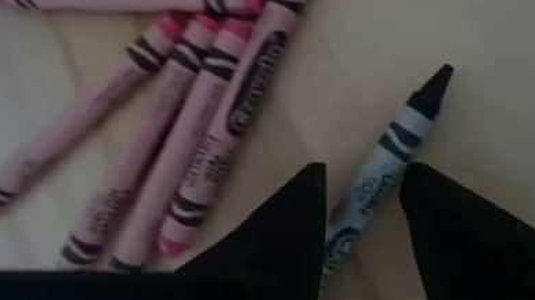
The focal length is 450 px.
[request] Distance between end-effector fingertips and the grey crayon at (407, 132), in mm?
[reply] 16 millimetres
